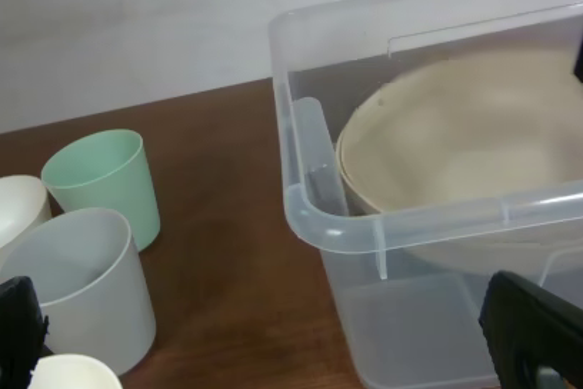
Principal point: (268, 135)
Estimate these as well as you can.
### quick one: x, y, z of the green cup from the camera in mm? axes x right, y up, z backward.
(-106, -36, -329)

